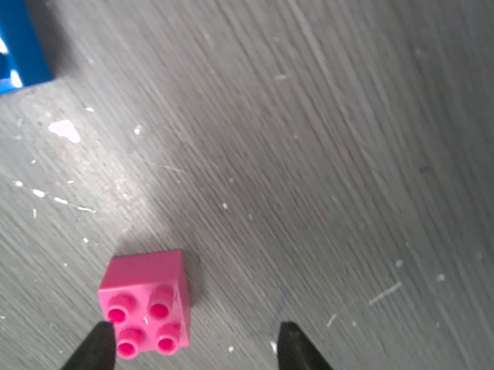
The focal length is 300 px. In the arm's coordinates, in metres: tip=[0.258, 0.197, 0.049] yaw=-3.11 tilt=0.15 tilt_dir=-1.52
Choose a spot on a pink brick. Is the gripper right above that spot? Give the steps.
Pink brick: at (145, 302)
Spot straight below the gripper: (208, 258)
Error right in the picture ≈ -0.023 m
Error up in the picture ≈ -0.002 m
Picture right, in the arm's axes = (cos(yaw), sin(yaw)) = (cos(-3.11), sin(-3.11)) = (-1.000, -0.032)
Picture up, in the arm's axes = (-sin(yaw), cos(yaw)) = (0.032, -1.000)
Move = error right · picture right + error up · picture up = -0.023 · (-1.000, -0.032) + (-0.002) · (0.032, -1.000) = (0.023, 0.003) m
Target = tip + move = (0.258, 0.197) + (0.023, 0.003) = (0.281, 0.200) m
Distance to move = √(0.023² + 0.003²) = 0.023 m
Lined up (within 0.02 m)? 0.023 ≥ 0.02, so no
